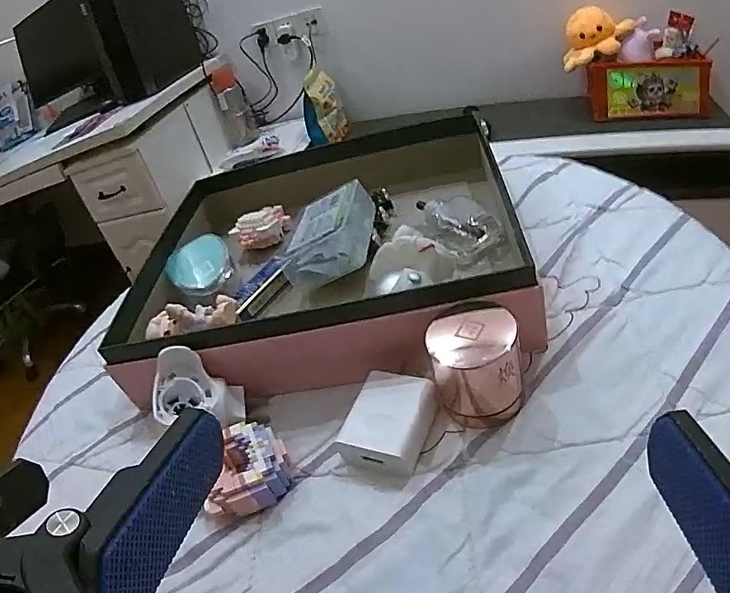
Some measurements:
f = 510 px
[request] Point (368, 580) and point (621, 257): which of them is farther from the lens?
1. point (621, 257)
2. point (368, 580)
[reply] 1.
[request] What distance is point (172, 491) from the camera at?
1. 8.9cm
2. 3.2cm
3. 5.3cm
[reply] 1.
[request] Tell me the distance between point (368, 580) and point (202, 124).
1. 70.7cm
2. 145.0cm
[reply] 2.
